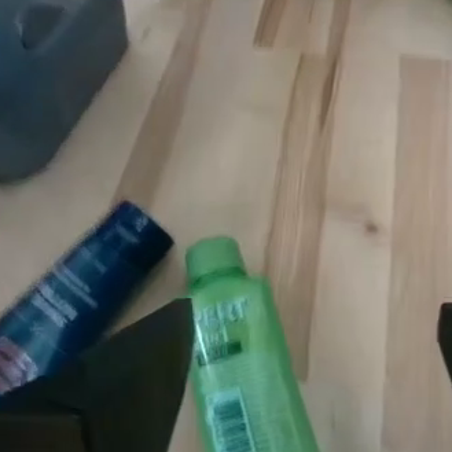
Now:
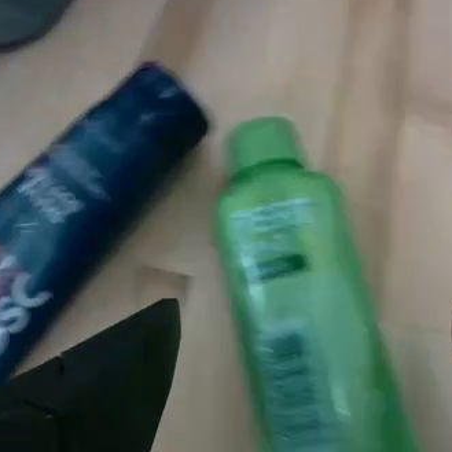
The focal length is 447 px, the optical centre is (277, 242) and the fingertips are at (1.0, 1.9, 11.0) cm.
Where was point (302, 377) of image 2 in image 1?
[241, 431]
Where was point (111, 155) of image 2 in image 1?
[99, 275]
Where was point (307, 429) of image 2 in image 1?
out of view
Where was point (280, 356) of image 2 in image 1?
[224, 418]
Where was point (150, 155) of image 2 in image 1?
[126, 273]
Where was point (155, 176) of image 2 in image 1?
[132, 285]
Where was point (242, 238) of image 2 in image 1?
[198, 329]
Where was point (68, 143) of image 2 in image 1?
[68, 265]
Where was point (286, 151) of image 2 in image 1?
[230, 262]
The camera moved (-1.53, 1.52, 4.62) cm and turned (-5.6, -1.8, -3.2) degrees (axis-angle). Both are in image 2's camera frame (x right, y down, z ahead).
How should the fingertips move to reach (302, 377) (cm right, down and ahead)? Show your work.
In image 1: (241, 431)
Lens distortion: small
Corrected for the turn = (241, 431) rotated by (5.6, 1.8, 3.2) degrees = (247, 379)
Shift in x = 247 − 302 = -55 px
Pixels from centre = 247 − 277 = -30 px
Depth = (focal length × move right − pixels from centre × move ahead) / shift = (447 × (-1.53) − (-30) × 4.62) / (-55) = (-683.91 − (-138.6)) / (-55) = -545.31 / (-55) = 9.9 cm
Right of the camera = (x − centre x) × depth / focal length = (302 − 277) × 9.9 / 447 = 0.6 cm
Down from the camera = (y − centre y) × depth / focal length = (377 − 242) × 9.9 / 447 = 3.0 cm
Offset = (right, down, depth) − fingertips = (0.6, 3.0, 9.9) − (1.0, 1.9, 11.0) = (-0.4, 1.1, -1.1) cm
Would the fingertips close on that exact spot? yes
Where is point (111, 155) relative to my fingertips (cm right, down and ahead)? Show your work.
In image 1: (99, 275)
Lens distortion: small
Corrected for the turn = (99, 275) rotated by (5.6, 1.8, 3.2) degrees = (115, 222)
Shift in y = 222 − 155 = 67 px
Pixels from centre = 222 − 242 = -20 px
Depth = (focal length × move down − pixels from centre × move ahead) / shift = (447 × 1.52 − (-20) × 4.62) / 67 = (679.44 − (-92.4)) / 67 = 771.84 / 67 = 11.5 cm
Right of the camera = (x − centre x) × depth / focal length = (111 − 277) × 11.5 / 447 = -4.3 cm
Down from the camera = (y − centre y) × depth / focal length = (155 − 242) × 11.5 / 447 = -2.2 cm
Offset = (right, down, depth) − fingertips = (-4.3, -2.2, 11.5) − (1.0, 1.9, 11.0) = (-5.3, -4.1, 0.5) cm
Would the fingertips close on that exact spot? no
